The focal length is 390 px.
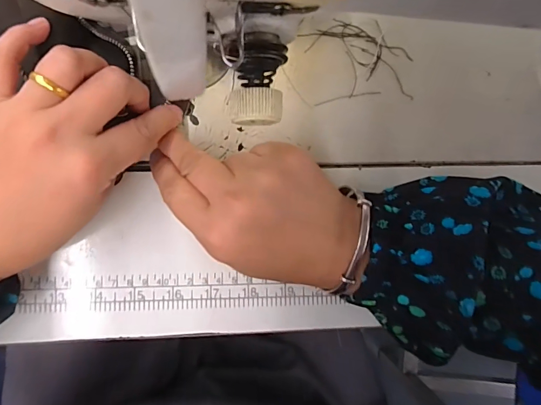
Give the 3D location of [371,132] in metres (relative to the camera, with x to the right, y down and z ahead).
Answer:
(0.072, -0.052, 0.284)

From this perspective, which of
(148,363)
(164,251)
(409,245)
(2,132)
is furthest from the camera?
(148,363)

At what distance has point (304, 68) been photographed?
270 mm

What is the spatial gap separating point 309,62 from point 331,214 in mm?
114

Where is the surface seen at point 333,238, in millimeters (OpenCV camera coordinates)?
(34, 19, 228)

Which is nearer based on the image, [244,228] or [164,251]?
[244,228]

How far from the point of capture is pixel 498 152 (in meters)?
0.294

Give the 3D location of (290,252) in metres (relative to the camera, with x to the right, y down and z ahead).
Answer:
(0.010, 0.026, 0.220)

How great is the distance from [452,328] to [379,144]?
125 millimetres

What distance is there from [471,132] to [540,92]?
0.196 feet

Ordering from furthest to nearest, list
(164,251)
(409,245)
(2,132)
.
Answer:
1. (164,251)
2. (409,245)
3. (2,132)

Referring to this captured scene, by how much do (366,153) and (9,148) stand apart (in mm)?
222

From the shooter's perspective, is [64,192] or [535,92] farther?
[535,92]

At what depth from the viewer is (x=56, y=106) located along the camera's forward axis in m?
0.185

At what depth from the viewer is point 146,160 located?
0.259m

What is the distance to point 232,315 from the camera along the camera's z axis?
27.8cm

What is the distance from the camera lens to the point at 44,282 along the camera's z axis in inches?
10.09

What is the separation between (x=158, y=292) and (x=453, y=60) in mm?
264

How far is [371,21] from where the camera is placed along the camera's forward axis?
27.4cm

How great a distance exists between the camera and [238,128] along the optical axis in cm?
26.9

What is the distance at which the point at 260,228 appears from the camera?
207 millimetres

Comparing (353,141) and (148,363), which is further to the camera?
(148,363)

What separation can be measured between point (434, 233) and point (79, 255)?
22.1 centimetres
